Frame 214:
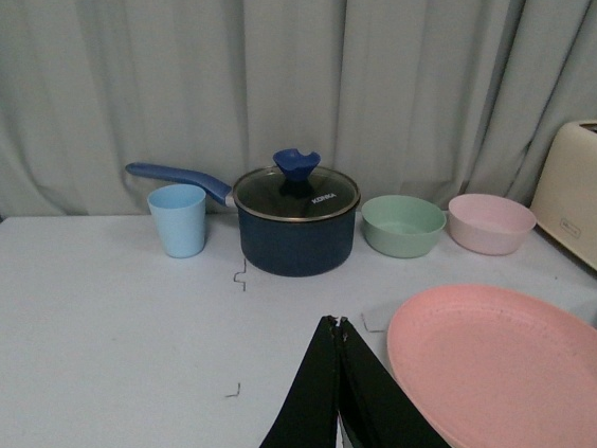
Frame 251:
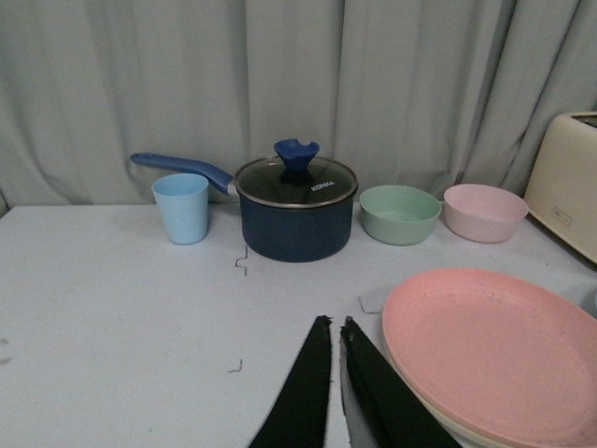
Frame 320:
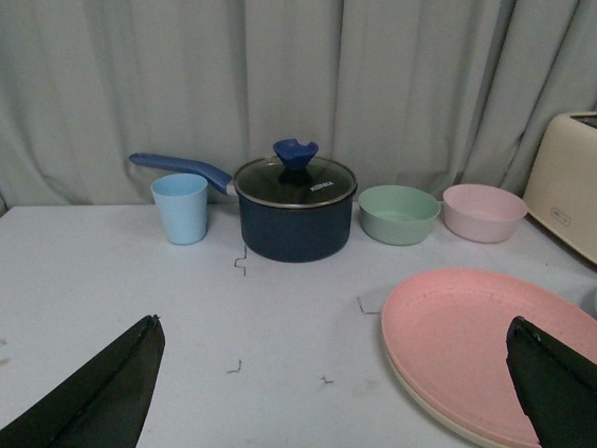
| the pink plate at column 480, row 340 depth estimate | 43.7 cm. |
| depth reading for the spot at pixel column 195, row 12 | 53.7 cm. |
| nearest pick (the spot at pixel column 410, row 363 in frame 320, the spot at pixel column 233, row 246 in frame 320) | The spot at pixel column 410, row 363 in frame 320. |
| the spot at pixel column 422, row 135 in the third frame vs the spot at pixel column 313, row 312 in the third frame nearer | The spot at pixel column 313, row 312 in the third frame. |
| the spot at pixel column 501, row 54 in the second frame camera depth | 60.1 cm. |
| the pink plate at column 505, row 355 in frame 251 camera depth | 42.3 cm. |
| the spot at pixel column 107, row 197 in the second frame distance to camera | 69.8 cm. |
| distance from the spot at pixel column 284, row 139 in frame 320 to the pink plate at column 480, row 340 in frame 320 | 38.3 cm. |
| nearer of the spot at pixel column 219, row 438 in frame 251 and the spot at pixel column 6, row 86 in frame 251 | The spot at pixel column 219, row 438 in frame 251. |
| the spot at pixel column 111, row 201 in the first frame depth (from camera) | 67.0 cm. |
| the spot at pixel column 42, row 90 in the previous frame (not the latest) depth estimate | 58.8 cm. |
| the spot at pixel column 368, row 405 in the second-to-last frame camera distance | 7.3 cm. |
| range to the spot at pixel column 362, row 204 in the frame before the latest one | 65.6 cm. |
